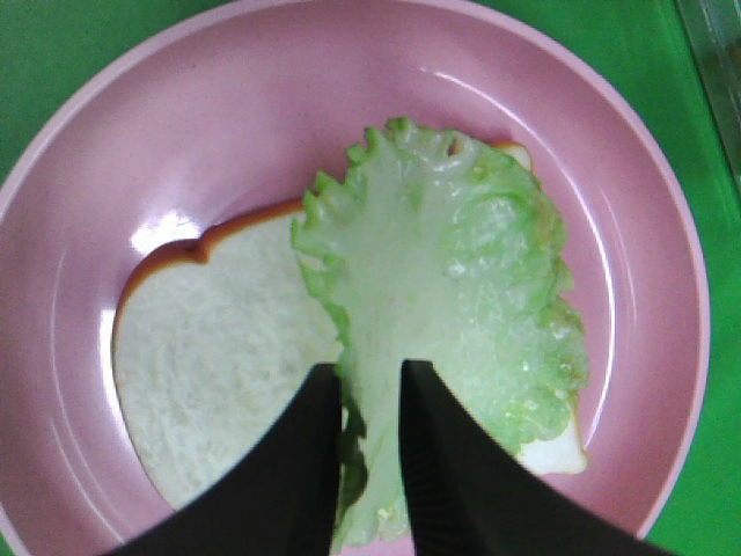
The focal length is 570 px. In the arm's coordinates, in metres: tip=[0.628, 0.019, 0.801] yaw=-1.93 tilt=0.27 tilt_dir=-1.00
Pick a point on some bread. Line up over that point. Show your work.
Bread: pixel (219, 371)
Spot straight below the gripper: (341, 343)
Offset right in the image ≈ -0.034 m
Offset up in the image ≈ -0.007 m
Image right, in the arm's axes = (cos(yaw), sin(yaw)) = (cos(-1.93), sin(-1.93)) = (-0.352, -0.936)
Image up, in the arm's axes = (-sin(yaw), cos(yaw)) = (0.936, -0.352)
Move = offset right * image right + offset up * image up = -0.034 * (-0.352, -0.936) + (-0.007) * (0.936, -0.352) = (0.005, 0.034) m
Goal = tip + move = (0.628, 0.019) + (0.005, 0.034) = (0.633, 0.053) m
Length of the move = sqrt(0.005^2 + 0.034^2) = 0.034 m
Already lined up (within 0.02 m)? 0.034 >= 0.02, so no
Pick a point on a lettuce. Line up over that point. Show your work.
Lettuce: pixel (452, 289)
Spot straight below the gripper: (341, 343)
Offset right in the image ≈ 0.026 m
Offset up in the image ≈ 0.018 m
Image right, in the arm's axes = (cos(yaw), sin(yaw)) = (cos(-1.93), sin(-1.93)) = (-0.352, -0.936)
Image up, in the arm's axes = (-sin(yaw), cos(yaw)) = (0.936, -0.352)
Move = offset right * image right + offset up * image up = 0.026 * (-0.352, -0.936) + 0.018 * (0.936, -0.352) = (0.008, -0.031) m
Goal = tip + move = (0.628, 0.019) + (0.008, -0.031) = (0.636, -0.012) m
Length of the move = sqrt(0.008^2 + (-0.031)^2) = 0.032 m
Already lined up (within 0.02 m)? 0.032 >= 0.02, so no
